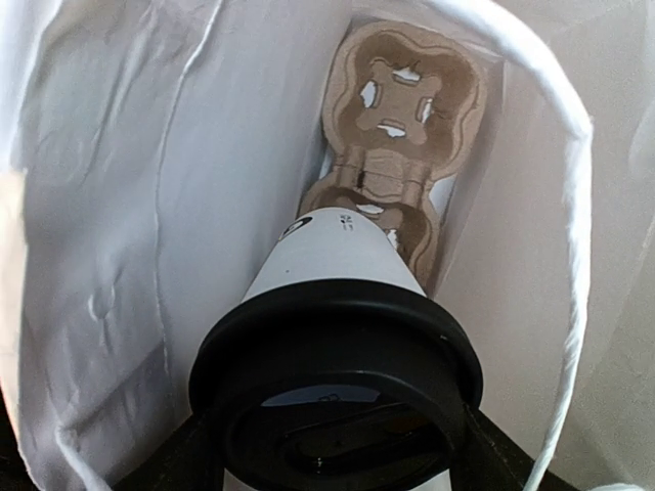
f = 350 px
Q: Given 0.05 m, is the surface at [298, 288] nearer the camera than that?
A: no
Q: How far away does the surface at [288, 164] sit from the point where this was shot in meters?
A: about 0.253 m
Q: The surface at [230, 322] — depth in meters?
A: about 0.080 m
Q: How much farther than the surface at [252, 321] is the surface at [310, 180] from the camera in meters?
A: about 0.186 m
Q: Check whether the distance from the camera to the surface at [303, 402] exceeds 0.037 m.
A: yes
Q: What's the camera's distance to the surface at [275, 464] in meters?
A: about 0.086 m
